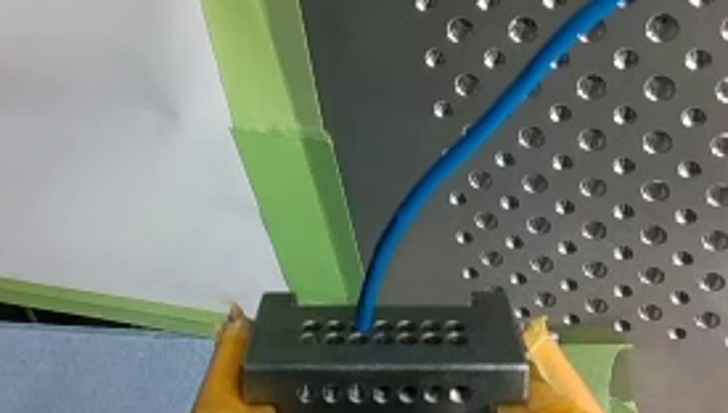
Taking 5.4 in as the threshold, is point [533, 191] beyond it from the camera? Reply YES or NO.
YES
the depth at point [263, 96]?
12.1 in
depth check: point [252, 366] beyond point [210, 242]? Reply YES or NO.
NO
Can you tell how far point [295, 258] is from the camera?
14.4 in
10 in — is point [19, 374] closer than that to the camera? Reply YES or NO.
NO
